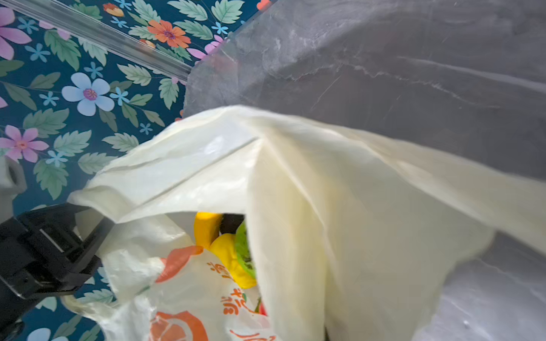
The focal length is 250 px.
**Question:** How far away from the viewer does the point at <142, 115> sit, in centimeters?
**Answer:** approx. 70.0 cm

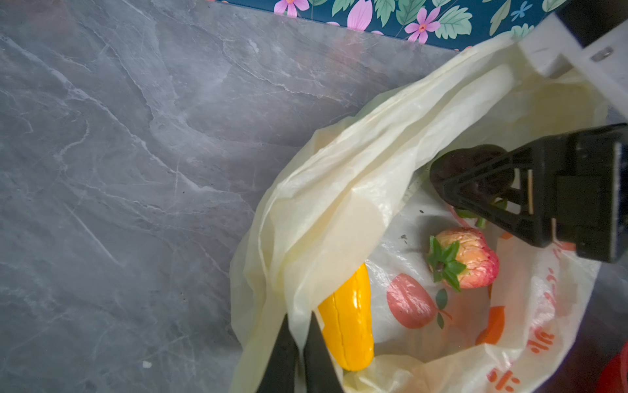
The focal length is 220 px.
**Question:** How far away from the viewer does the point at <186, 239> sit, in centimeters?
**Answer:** approx. 17.9 cm

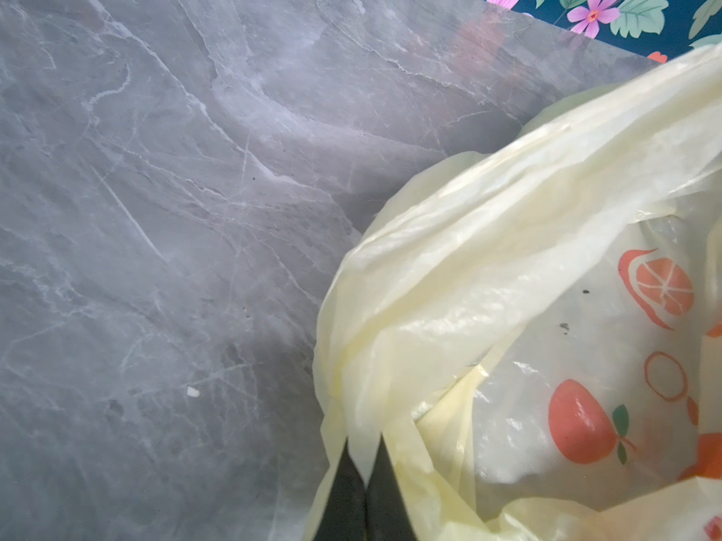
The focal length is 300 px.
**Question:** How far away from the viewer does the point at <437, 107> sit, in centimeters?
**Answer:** approx. 25.4 cm

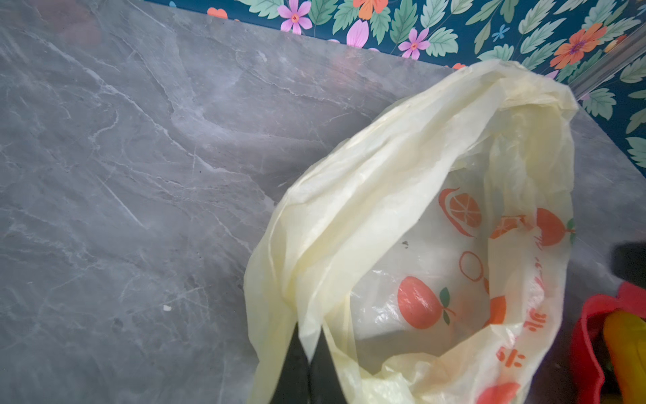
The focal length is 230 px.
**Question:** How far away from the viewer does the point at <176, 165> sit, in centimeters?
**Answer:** approx. 22.3 cm

